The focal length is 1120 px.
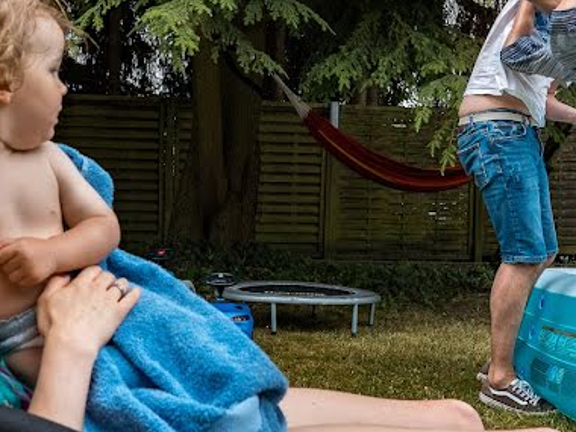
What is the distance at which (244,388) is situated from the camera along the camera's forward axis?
1.48 meters

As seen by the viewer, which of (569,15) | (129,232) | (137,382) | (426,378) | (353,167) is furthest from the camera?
(129,232)

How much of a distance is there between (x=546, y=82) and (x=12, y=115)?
2954 millimetres

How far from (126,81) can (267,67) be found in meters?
4.17

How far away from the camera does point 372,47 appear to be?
21.9 feet

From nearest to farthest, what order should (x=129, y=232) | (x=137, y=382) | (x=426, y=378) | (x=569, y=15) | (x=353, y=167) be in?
(x=137, y=382) → (x=569, y=15) → (x=426, y=378) → (x=353, y=167) → (x=129, y=232)

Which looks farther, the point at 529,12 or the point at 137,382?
the point at 529,12

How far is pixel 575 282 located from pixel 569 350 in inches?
11.3

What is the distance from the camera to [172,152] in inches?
386

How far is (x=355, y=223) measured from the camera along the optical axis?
10477 mm

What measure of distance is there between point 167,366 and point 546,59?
282cm

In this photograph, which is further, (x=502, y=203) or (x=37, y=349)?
(x=502, y=203)

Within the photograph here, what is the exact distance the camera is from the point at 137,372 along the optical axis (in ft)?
4.82

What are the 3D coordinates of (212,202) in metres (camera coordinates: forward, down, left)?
(8.97, -0.11, 0.61)

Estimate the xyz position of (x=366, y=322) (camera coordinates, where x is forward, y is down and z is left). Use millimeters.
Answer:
(7141, 679, -498)

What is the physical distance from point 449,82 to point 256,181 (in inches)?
124

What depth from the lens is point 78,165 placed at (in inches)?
69.3

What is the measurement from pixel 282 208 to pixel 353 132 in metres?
1.01

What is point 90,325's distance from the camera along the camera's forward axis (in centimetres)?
143

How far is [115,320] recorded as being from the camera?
1.46 m

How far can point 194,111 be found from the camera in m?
8.68

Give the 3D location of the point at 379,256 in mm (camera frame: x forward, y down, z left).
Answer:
(10518, 386, -860)
